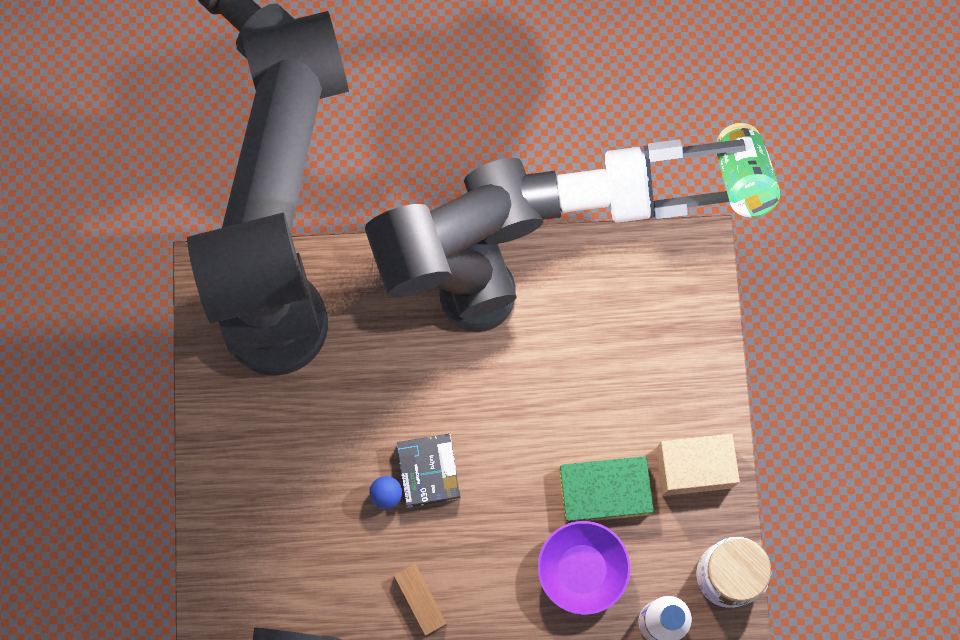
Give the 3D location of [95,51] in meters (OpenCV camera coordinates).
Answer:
(-0.709, -0.495, 2.903)

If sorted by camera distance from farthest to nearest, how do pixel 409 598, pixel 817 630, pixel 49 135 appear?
pixel 49 135 > pixel 817 630 > pixel 409 598

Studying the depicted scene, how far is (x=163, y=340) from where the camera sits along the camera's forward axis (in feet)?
9.115

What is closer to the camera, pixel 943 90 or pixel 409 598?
pixel 409 598

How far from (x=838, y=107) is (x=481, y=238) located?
120.6 cm

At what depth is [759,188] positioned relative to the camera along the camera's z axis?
1913 mm

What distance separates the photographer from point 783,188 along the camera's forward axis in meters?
2.851

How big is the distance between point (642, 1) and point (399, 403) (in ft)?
3.810

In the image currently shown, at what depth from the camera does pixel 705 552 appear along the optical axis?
2038 mm

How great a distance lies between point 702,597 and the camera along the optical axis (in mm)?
2050

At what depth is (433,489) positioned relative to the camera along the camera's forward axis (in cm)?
205.4

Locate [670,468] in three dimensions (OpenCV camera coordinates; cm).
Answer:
(24.5, 19.1, 202.4)

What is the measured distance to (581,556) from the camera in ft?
6.749

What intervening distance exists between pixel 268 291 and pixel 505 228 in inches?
12.59

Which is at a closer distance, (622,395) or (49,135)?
(622,395)

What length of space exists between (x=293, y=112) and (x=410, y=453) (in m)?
0.468

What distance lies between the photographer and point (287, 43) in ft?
6.587
